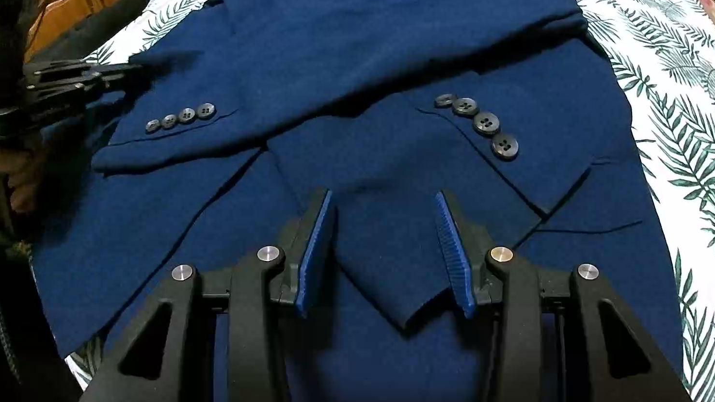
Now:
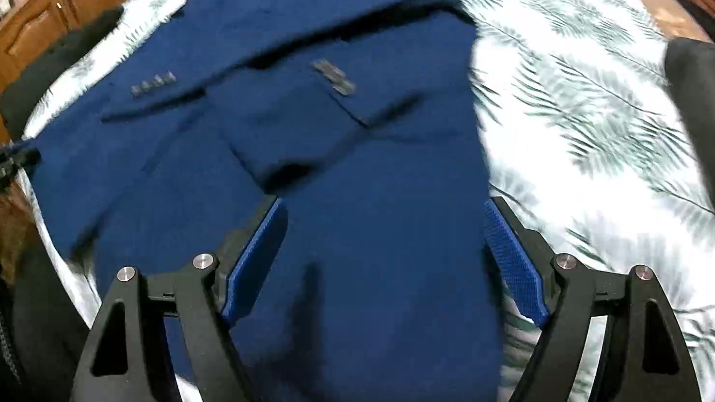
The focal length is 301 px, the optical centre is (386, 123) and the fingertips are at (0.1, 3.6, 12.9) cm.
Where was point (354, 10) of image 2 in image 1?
[480, 30]
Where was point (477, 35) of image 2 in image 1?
[616, 76]
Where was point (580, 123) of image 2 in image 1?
[712, 193]
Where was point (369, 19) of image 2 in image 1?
[502, 43]
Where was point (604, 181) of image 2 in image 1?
out of view
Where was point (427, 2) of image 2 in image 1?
[561, 27]
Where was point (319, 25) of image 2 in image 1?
[436, 46]
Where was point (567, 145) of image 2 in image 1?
[707, 221]
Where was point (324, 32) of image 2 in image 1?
[444, 58]
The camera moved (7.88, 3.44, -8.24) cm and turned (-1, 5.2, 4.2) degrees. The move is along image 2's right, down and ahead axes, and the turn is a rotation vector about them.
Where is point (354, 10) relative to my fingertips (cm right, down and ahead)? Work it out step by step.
In image 1: (480, 30)
Lens distortion: small
With the camera's turn undone = (480, 30) rotated by (1, -5.2, -4.2) degrees = (444, 21)
Disparity in x = 444 - 354 = 90 px
Pixels from centre = 444 - 386 = 58 px
Depth = (focal length · move right - pixels from centre · move ahead) / disparity = (301 · 7.88 - 58 · (-8.24)) / 90 = (2371.88 - (-477.92)) / 90 = 2849.8 / 90 = 31.7 cm
Right of the camera ≈ -3.5 cm
Down from the camera ≈ -12.5 cm
From the fingertips = (right, down, depth) - fingertips = (-3.5, -12.5, 31.7) - (0.1, 3.6, 12.9) = (-3.6, -16.1, 18.8) cm
Between the fingers? no
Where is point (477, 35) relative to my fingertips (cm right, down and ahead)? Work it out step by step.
In image 1: (616, 76)
Lens distortion: too large to triangulate
Depth by eye ≈ 29.8 cm
Right of the camera ≈ 9.6 cm
Down from the camera ≈ -9.2 cm
From the fingertips = (right, down, depth) - fingertips = (9.6, -9.2, 29.8) - (0.1, 3.6, 12.9) = (9.5, -12.8, 16.9) cm
Between the fingers? no
